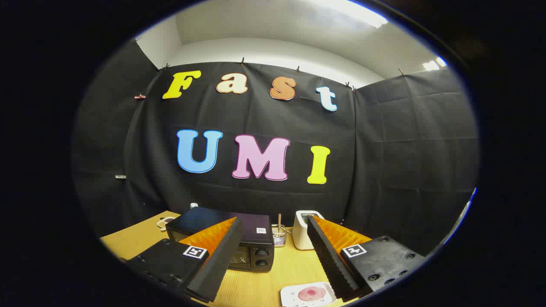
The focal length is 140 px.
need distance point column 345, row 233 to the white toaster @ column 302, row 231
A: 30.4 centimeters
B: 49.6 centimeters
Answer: B
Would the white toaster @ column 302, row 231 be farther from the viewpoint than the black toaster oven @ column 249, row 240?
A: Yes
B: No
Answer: A
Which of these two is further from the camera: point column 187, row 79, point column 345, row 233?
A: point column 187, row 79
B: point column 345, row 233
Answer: A
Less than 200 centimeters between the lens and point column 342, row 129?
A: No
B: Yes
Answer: B
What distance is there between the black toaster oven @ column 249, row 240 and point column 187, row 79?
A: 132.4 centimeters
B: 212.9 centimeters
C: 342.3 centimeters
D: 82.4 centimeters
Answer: A
